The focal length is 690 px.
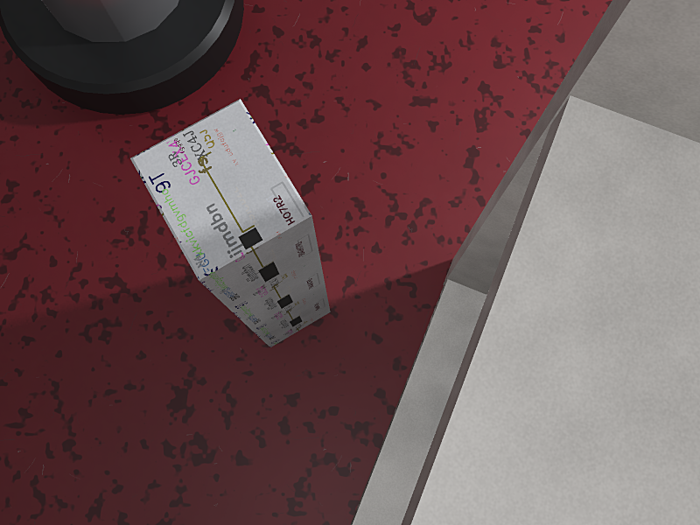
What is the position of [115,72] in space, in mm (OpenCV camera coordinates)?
(-134, -109, 394)

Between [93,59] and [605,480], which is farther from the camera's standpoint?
[93,59]

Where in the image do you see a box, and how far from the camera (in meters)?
[239, 221], 0.211 meters

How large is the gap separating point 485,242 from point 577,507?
0.539 feet

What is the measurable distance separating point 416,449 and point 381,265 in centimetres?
10.6

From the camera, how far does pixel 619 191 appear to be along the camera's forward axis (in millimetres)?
163

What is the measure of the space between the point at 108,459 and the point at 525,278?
0.299 metres

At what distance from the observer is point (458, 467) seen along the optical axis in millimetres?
149

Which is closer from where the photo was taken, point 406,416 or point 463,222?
point 406,416

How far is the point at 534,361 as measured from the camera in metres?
0.154

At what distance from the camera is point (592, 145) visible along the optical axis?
0.166 metres

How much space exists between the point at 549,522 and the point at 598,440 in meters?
0.021

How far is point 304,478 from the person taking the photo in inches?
14.83

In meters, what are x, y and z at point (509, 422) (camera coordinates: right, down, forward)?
(0.035, 0.035, 0.151)

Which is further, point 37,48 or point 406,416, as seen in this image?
point 37,48

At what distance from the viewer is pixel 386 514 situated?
1.169 feet

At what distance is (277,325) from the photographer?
343 millimetres

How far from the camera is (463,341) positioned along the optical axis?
1.235 ft
